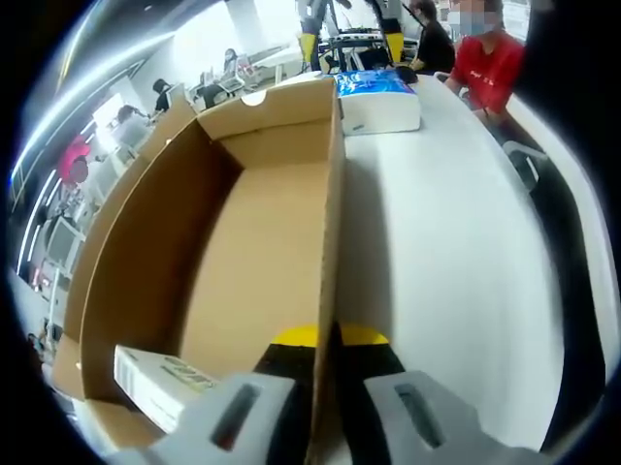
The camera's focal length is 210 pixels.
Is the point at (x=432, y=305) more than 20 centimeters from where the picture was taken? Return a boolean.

false

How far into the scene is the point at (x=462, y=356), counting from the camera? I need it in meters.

Somewhere near 0.097 meters.

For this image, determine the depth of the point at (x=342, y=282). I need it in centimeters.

Maybe 14.3 centimeters.

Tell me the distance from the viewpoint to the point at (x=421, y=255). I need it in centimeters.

That's 14.2 centimeters.

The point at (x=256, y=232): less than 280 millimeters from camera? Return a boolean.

true

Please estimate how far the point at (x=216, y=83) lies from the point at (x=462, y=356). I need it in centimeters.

approx 386.4 centimeters

